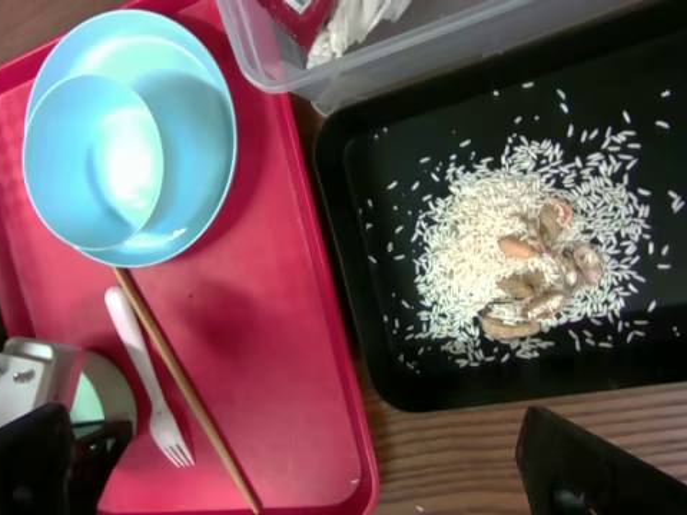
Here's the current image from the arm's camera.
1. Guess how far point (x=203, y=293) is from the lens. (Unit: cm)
I'd say 34.6 centimeters.
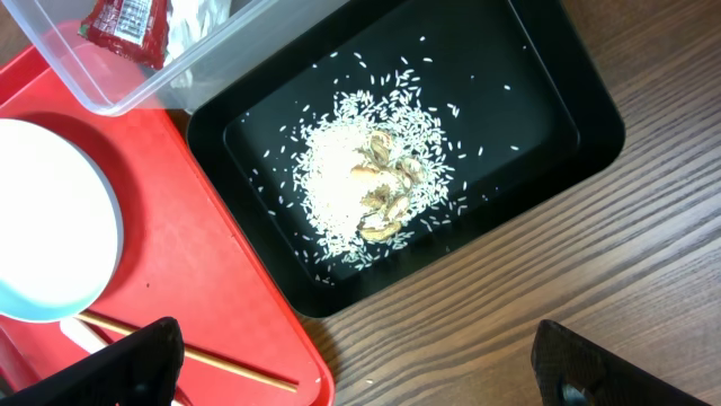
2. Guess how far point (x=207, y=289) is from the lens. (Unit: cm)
I'd say 33.4 centimeters.
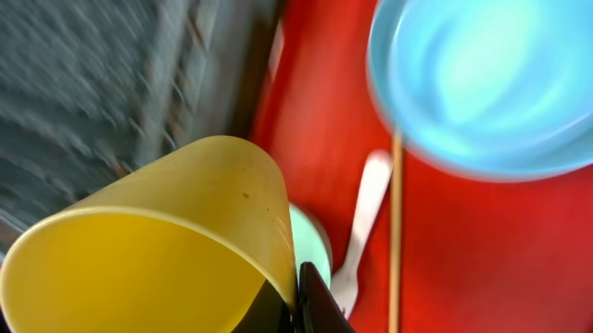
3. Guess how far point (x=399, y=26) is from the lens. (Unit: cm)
I'd say 23.3 centimeters.
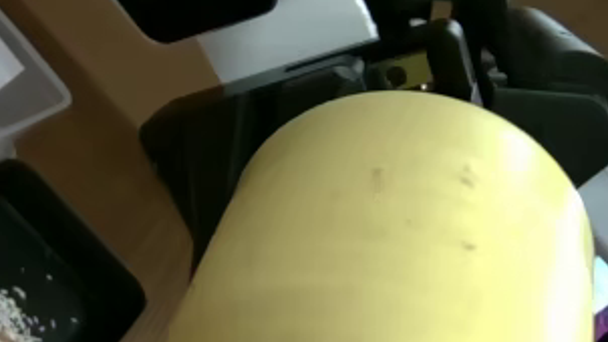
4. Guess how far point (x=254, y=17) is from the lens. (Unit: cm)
I'd say 18.2 centimeters.
